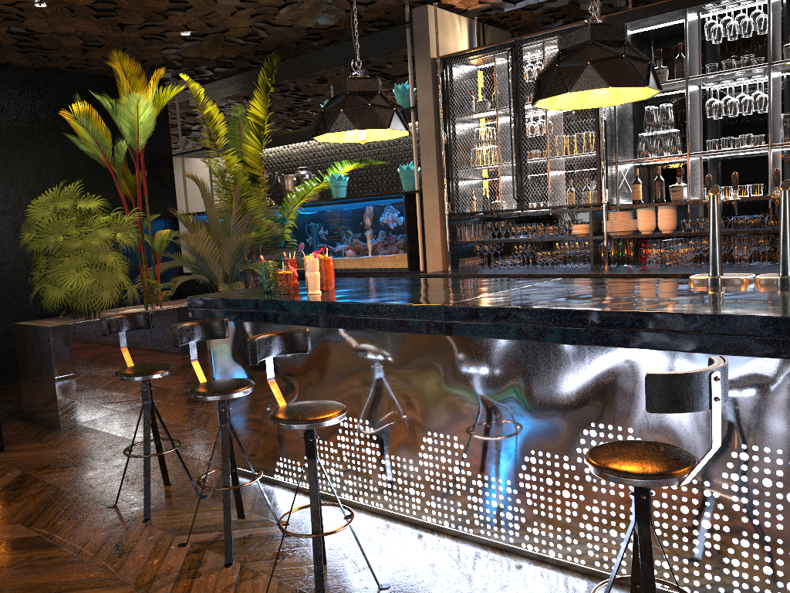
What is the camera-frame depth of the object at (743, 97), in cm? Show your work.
Edge pixels: (742, 83), (743, 115)
Physical size parallel to the image plane: about 23.3 cm
Apparent size = sqrt((743 - 742)^2 + (115 - 83)^2) = 32 px
Focal length: about 680 px
Distance = focal length * physical size / apparent size = 680 * 23.3 / 32 = 495.1 cm
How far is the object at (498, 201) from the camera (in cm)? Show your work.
Edge pixels: (498, 189), (498, 210)
Physical size parallel to the image plane: about 19.9 cm
Apparent size = 210 - 189 = 21 px
Distance = focal length * physical size / apparent size = 680 * 19.9 / 21 = 644.4 cm
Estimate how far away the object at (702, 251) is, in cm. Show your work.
Edge pixels: (702, 237), (702, 263)
Physical size parallel to the image plane: about 21.3 cm
Apparent size = 263 - 237 = 26 px
Distance = focal length * physical size / apparent size = 680 * 21.3 / 26 = 557.1 cm
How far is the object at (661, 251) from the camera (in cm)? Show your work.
Edge pixels: (660, 239), (660, 266)
Physical size parallel to the image plane: about 22.5 cm
Apparent size = 266 - 239 = 27 px
Distance = focal length * physical size / apparent size = 680 * 22.5 / 27 = 566.7 cm
